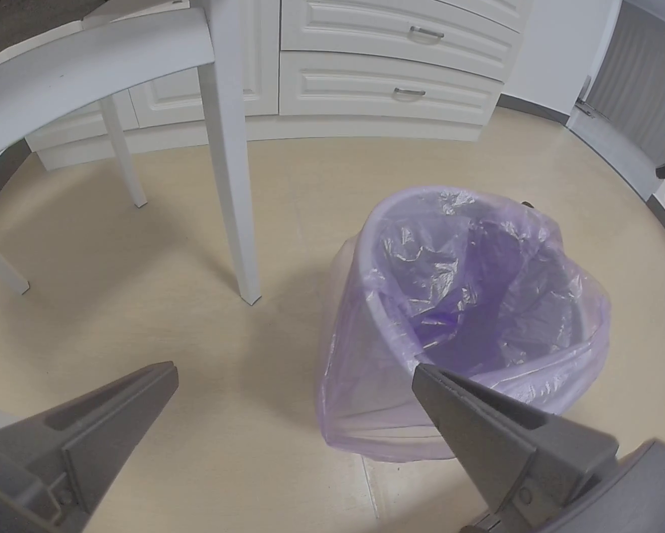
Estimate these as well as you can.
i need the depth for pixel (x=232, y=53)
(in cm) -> Looks like 13.7 centimeters.
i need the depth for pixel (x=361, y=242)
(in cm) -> Looks like 20.1 centimeters.
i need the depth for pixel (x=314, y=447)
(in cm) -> Looks like 30.7 centimeters.
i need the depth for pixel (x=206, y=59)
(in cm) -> Looks like 12.7 centimeters.
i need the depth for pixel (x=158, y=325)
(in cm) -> Looks like 35.5 centimeters.
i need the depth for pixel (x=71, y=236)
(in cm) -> Looks like 40.3 centimeters.
